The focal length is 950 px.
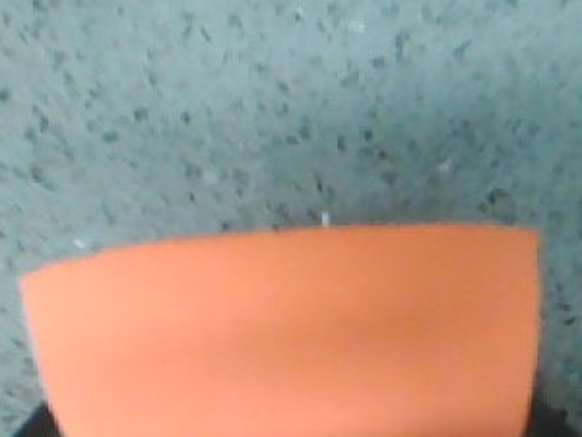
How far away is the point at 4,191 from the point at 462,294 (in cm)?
10.5

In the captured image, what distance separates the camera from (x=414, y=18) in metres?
0.189

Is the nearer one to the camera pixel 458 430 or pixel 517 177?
pixel 458 430

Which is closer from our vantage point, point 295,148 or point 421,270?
point 421,270

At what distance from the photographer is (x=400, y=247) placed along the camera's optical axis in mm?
104

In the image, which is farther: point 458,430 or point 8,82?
point 8,82

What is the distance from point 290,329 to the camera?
102 mm

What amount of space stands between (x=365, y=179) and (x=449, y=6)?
4.0 cm

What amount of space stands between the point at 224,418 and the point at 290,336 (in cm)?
1.1

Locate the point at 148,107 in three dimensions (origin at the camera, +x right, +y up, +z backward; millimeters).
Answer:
(-28, 21, -184)

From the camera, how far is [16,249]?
177 millimetres

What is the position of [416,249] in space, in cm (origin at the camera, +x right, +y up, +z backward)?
(1.4, -0.3, -10.5)

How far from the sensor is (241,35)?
0.188 meters

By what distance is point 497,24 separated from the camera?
7.41 inches

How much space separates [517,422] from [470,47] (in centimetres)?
10.1

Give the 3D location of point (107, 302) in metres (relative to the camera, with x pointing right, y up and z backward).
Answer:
(-0.020, -0.009, -0.103)

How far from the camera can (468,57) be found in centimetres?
18.6

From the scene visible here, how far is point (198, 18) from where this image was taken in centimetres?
18.9

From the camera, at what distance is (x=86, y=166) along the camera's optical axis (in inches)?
7.13

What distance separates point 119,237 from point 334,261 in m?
0.082

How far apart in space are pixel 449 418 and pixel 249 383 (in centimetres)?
2.2
